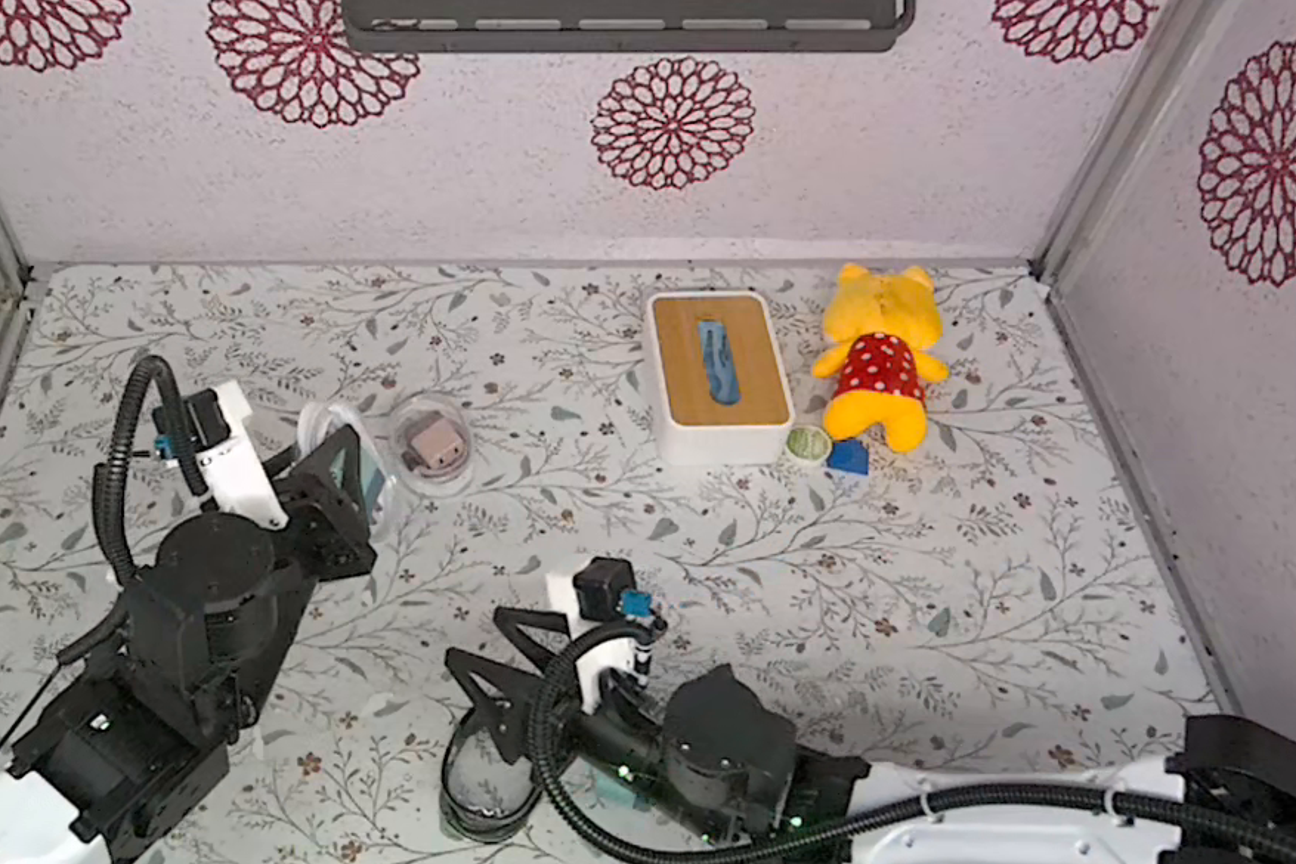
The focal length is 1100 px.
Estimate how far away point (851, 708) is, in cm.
91.2
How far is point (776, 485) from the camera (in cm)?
106.4
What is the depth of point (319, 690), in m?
0.931
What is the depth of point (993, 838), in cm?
52.9
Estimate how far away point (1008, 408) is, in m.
1.123
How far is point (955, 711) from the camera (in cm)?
91.8
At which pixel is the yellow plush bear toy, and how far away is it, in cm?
(882, 327), 109.0 cm
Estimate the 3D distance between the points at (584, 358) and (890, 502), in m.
0.334
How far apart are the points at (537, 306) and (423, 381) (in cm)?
16.1
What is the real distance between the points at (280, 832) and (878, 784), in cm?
47.1
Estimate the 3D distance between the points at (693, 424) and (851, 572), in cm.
19.4
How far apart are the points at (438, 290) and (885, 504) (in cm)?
51.8
